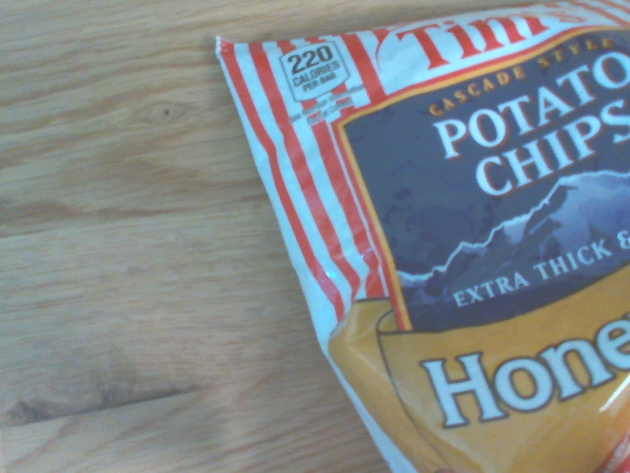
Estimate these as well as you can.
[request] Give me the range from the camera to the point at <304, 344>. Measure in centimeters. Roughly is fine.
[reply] 18 centimeters
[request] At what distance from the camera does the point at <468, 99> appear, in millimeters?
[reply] 153 millimeters
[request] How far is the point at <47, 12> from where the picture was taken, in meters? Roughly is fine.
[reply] 0.18 meters
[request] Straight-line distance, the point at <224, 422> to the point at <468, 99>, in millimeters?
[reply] 112 millimeters
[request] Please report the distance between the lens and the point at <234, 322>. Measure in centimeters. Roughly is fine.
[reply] 18 centimeters
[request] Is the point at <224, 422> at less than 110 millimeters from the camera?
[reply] no
